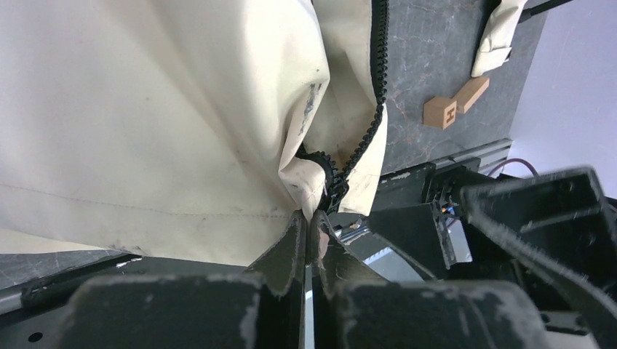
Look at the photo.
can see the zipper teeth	yes
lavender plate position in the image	lavender plate not visible
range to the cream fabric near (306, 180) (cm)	14
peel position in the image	can't see any peel
